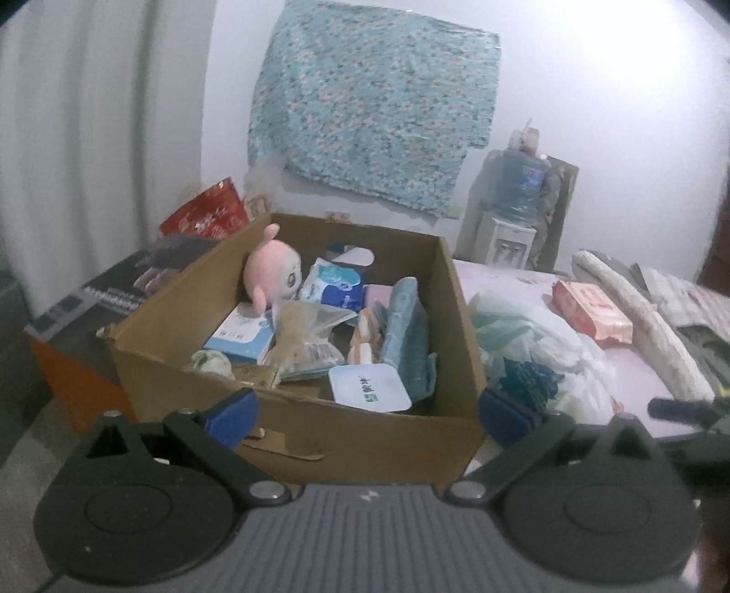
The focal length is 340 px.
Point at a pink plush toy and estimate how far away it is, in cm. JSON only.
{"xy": [272, 273], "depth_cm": 39.4}
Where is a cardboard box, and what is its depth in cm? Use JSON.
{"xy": [313, 439], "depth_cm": 19.9}
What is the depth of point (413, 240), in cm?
51.0
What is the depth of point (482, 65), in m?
1.291
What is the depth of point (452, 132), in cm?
147.5
